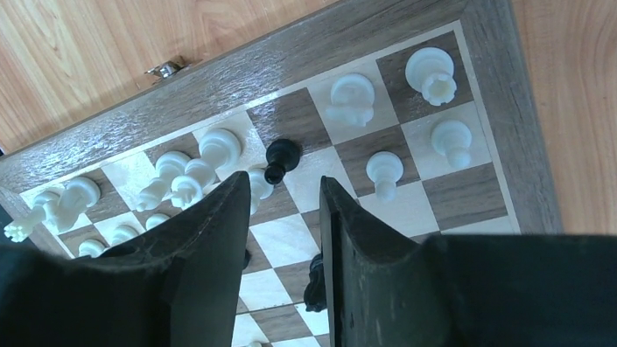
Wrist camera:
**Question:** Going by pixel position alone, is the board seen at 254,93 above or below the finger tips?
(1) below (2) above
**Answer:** 2

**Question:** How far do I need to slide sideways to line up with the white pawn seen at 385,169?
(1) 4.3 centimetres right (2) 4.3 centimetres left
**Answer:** 1

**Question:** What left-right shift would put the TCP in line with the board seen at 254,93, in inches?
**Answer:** 0.5 inches left

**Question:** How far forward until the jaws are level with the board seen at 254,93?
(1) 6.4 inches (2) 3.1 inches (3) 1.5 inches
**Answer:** 3

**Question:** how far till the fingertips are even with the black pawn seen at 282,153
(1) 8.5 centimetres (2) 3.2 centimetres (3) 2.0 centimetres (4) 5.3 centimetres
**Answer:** 3

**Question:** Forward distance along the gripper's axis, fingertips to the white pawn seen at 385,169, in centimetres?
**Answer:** 1.1 centimetres

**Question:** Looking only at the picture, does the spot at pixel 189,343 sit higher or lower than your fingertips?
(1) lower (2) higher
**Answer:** 1

